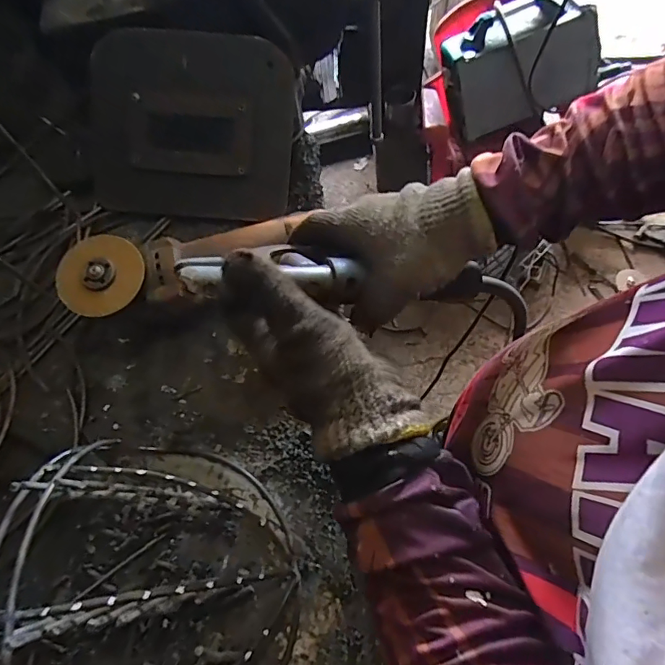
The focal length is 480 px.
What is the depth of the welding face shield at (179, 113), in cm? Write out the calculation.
Opposite edges: (91, 124), (294, 124)
Physical size ≈ 22.2 cm
Size in the image = 294 - 91 = 203 px
Depth = focal length * physical size / size in the image = 480 * 22.2 / 203 = 52.5 cm
